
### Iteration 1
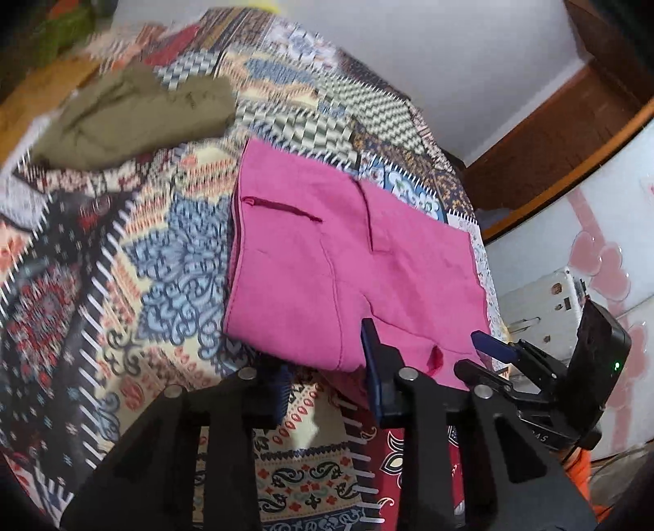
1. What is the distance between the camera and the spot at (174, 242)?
Roughly 132 mm.
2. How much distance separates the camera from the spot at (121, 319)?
Close to 98 mm.
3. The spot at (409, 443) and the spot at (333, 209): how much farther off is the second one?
Roughly 133 mm.

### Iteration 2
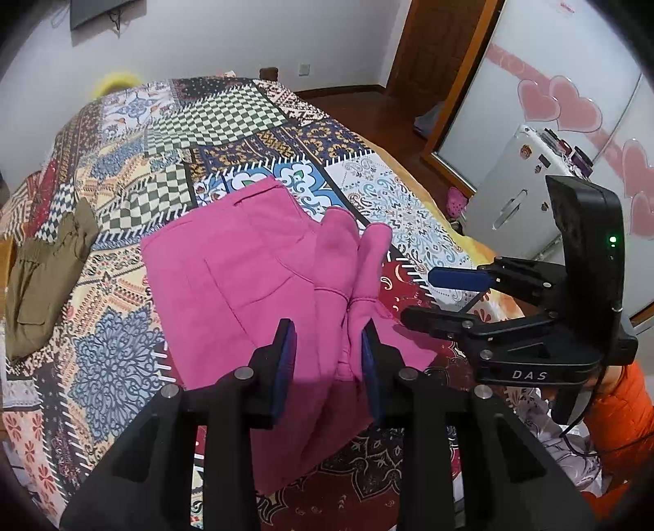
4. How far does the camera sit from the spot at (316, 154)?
Estimated at 360 mm.
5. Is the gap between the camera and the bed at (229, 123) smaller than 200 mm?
no
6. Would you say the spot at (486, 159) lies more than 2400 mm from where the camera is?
no

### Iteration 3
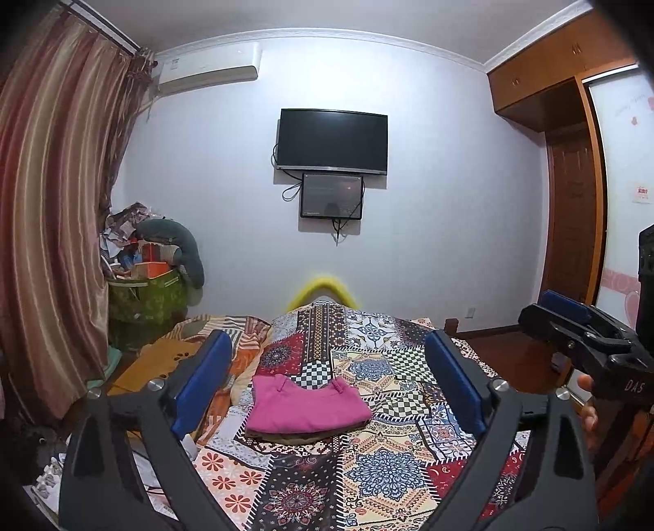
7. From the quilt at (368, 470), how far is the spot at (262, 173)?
It comes to 1671 mm.
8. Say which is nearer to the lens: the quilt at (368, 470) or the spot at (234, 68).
The quilt at (368, 470), it seems.
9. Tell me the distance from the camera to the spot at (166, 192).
The spot at (166, 192) sits about 1545 mm away.
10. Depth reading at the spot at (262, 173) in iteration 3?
Looks like 1587 mm.
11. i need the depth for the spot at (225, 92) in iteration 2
About 442 mm from the camera.

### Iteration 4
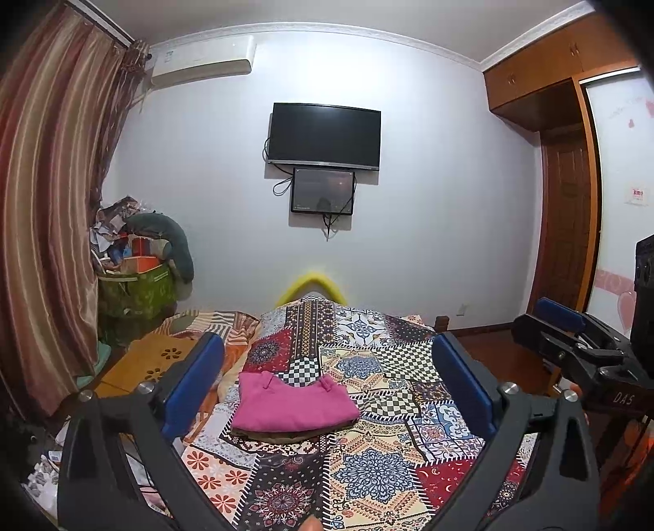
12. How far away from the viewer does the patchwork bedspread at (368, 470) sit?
299 mm.
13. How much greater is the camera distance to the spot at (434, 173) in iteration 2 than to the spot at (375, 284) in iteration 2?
1174 mm behind.
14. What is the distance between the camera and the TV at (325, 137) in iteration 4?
Depth: 1485 mm.
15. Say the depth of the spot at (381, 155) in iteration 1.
Maybe 357 mm.
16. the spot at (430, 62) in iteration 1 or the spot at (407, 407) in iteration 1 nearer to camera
That's the spot at (407, 407) in iteration 1.
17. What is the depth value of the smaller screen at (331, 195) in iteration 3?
1568 mm, roughly.
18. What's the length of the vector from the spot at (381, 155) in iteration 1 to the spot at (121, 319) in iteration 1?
Best guess: 377 mm.
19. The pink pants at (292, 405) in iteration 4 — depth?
It's about 456 mm away.
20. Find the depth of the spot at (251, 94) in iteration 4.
I'd estimate 1434 mm.
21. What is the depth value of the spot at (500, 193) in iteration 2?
I'd say 765 mm.
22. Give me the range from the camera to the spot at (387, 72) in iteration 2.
1739 mm.
